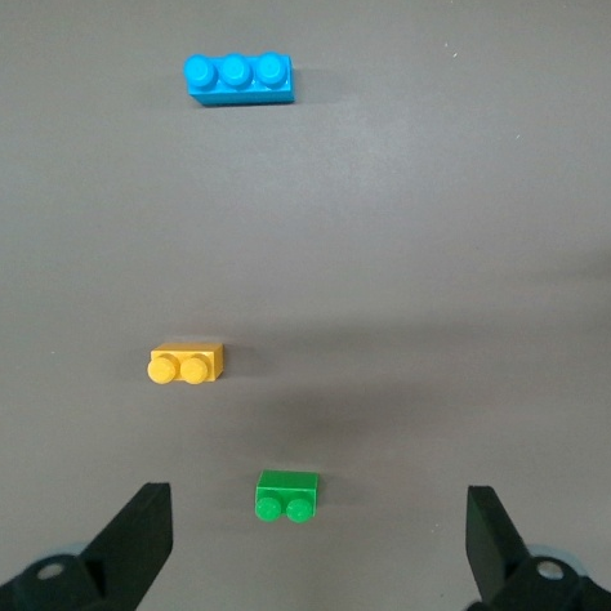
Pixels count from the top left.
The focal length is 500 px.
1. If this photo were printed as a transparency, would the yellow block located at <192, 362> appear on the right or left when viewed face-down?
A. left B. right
B
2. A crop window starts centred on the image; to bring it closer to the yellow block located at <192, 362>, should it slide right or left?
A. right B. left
B
